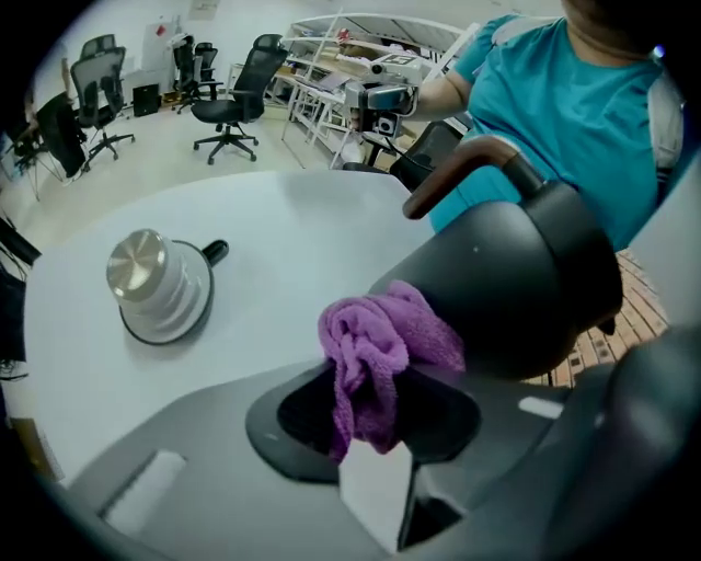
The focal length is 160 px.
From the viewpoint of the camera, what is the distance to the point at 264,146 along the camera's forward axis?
4.760 feet

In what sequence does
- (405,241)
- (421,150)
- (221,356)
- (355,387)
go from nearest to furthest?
(355,387), (221,356), (405,241), (421,150)

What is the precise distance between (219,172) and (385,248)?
1.661 meters

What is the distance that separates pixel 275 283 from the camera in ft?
0.558

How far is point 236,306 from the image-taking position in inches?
5.52

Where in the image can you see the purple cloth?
[378, 350]

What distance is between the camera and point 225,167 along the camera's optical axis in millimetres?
1092

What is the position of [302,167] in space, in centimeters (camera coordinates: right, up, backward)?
(-54.9, 121.1, -156.6)

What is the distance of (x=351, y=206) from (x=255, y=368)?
0.286 m

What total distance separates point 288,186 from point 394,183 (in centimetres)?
34.3

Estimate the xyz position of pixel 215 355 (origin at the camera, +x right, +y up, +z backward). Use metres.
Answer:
(-0.122, -0.069, -0.113)

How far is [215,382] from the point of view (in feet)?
0.337

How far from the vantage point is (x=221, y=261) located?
0.487 feet

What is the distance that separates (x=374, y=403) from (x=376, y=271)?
0.611 feet

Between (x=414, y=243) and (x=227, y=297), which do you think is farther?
(x=414, y=243)

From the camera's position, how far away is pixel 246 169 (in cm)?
119.9

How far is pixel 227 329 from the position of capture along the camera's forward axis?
5.03 inches

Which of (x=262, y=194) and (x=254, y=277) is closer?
(x=254, y=277)
